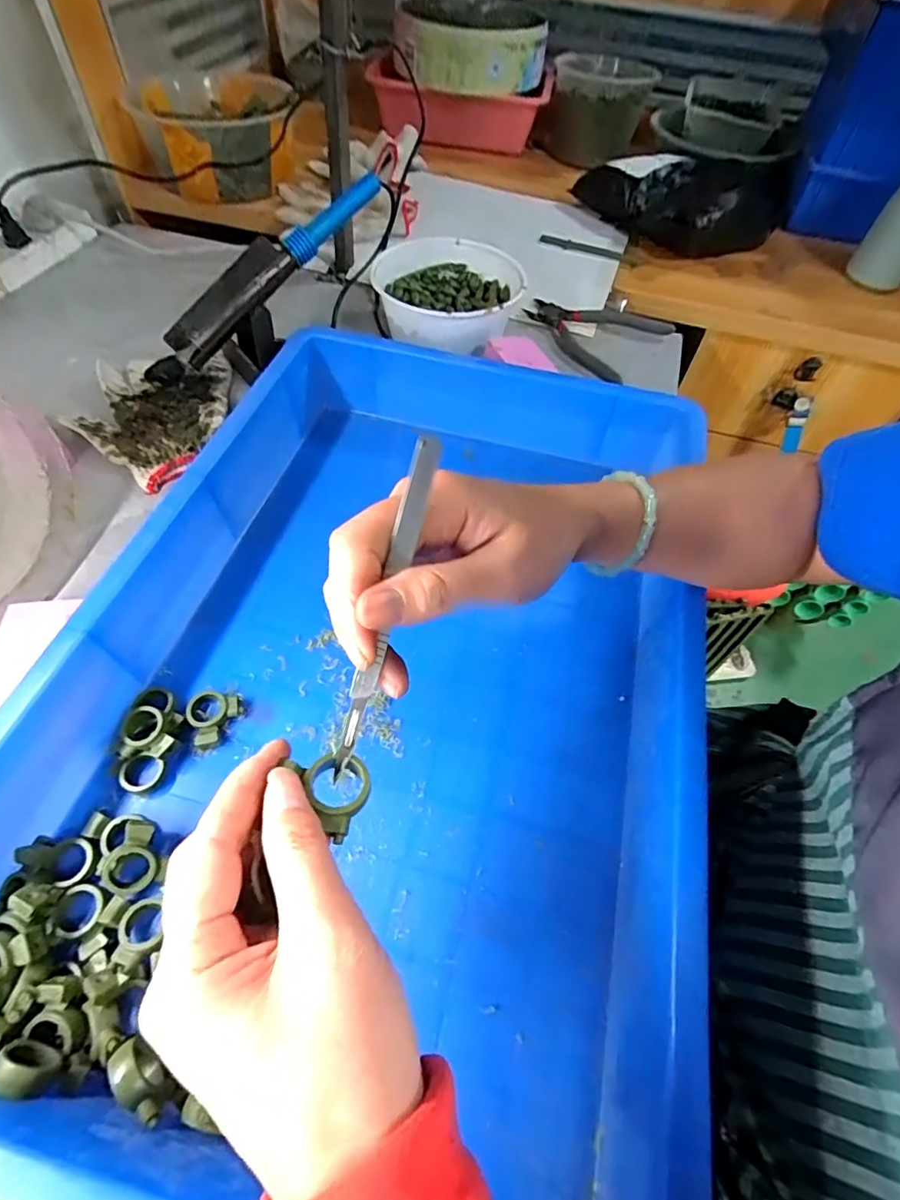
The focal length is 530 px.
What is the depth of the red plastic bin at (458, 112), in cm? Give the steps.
Opposite edges: (365, 76), (551, 95)
True size ≈ 33.1 cm
Apparent size = √((551 - 365)² + (95 - 76)²) = 187 px
Distance from the camera = focal length × true size / apparent size = 530 × 33.1 / 187 = 93.8 cm
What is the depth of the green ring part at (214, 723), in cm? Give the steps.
Opposite edges: (185, 712), (246, 712)
True size ≈ 4.1 cm
Apparent size = 246 - 185 = 61 px
Distance from the camera = focal length × true size / apparent size = 530 × 4.1 / 61 = 35.6 cm
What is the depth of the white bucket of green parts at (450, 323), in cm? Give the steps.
Opposite edges: (370, 284), (527, 284)
True size ≈ 18.0 cm
Apparent size = 527 - 370 = 157 px
Distance from the camera = focal length × true size / apparent size = 530 × 18.0 / 157 = 60.8 cm
